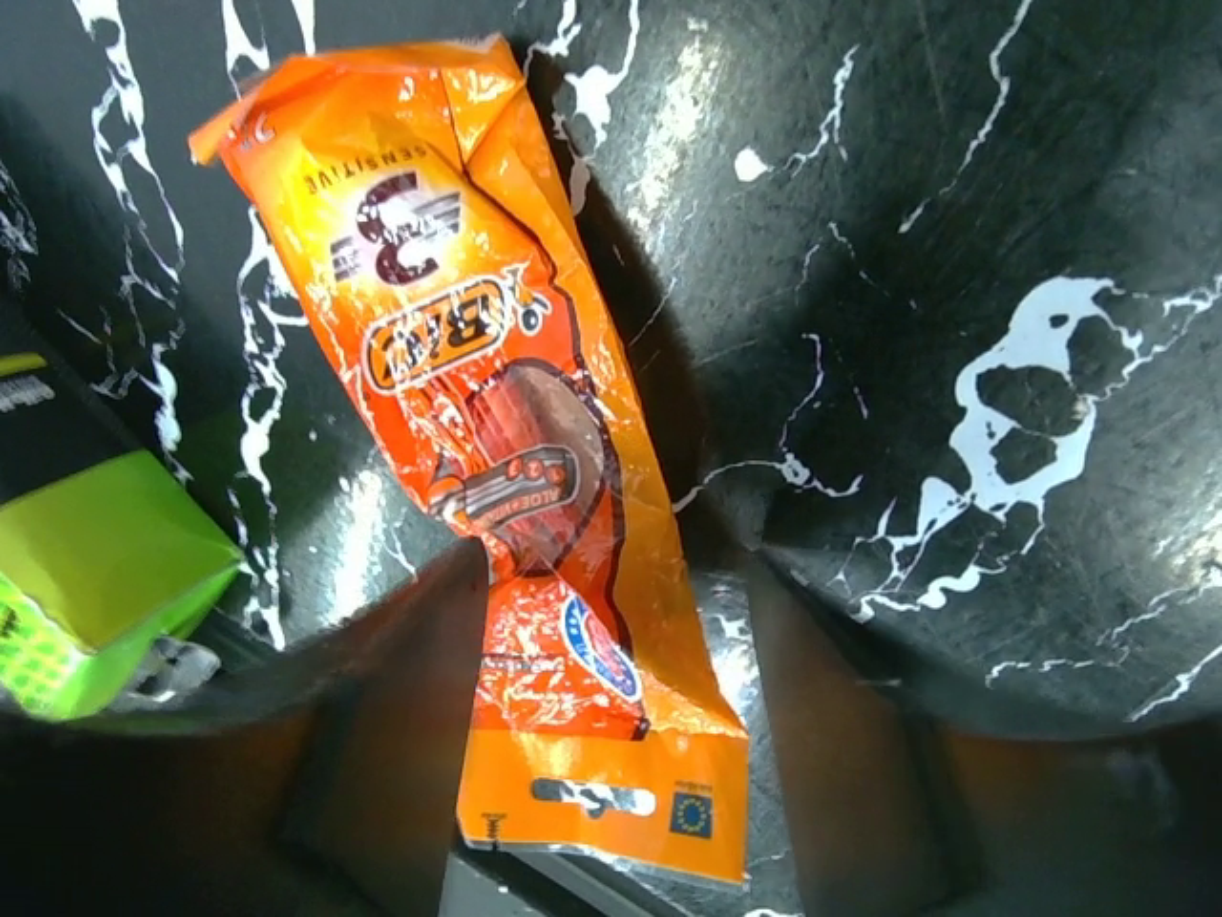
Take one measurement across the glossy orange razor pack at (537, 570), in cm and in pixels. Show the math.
Actual span ≈ 15.9 cm
Opposite edges: (333, 54), (654, 864)
Apparent span = √((654 − 333)² + (864 − 54)²) = 871 px
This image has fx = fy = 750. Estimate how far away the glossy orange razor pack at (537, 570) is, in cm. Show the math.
Distance from the camera = focal length × actual span / apparent span = 750 × 15.9 / 871 = 13.7 cm
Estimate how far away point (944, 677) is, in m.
0.08
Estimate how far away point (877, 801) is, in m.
0.07
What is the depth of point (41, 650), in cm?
19.3
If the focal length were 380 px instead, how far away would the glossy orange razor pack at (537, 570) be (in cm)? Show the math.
Distance from the camera = focal length × actual span / apparent span = 380 × 15.9 / 871 = 6.9 cm
